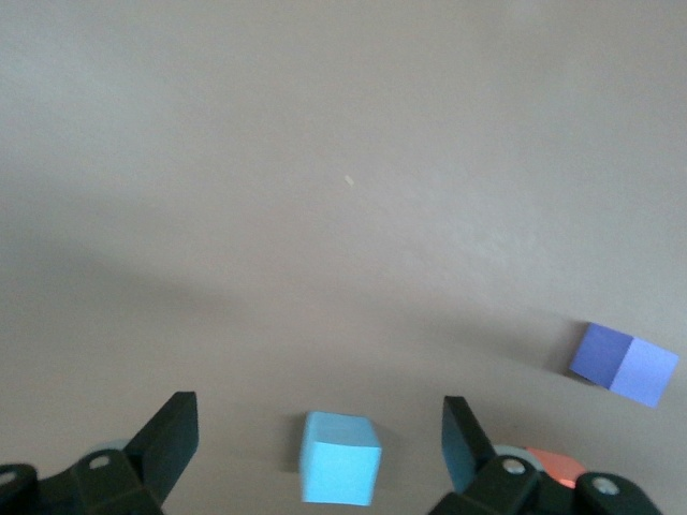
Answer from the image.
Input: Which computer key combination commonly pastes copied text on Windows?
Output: Ctrl+V
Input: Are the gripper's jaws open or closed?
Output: The gripper's jaws are open.
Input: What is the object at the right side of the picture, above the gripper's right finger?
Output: A purplish-blue block
Input: need distance the blue block at (338, 459) to the point at (135, 410)
Output: 19.8cm
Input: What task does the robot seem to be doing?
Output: It seems to be getting ready to pick up a block from the surface.
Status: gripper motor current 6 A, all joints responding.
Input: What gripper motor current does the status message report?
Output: 6 A
